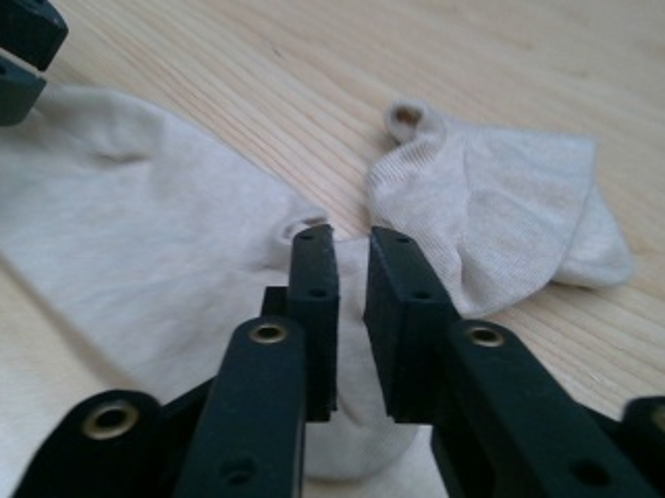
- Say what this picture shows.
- A black gripper is positioned over pale grey, sock-like fabric on a light wooden surface.
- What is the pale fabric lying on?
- A light wooden surface
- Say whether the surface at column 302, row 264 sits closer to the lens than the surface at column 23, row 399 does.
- yes
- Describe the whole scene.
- Pale grey, sock-like fabric lies crumpled and folded on a light wooden surface with visible grain. The black jaws of a gripper reach in from the bottom of the view, over the fabric. Part of another dark object shows in the upper left corner.
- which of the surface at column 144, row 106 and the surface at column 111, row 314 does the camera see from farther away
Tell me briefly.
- The surface at column 144, row 106.
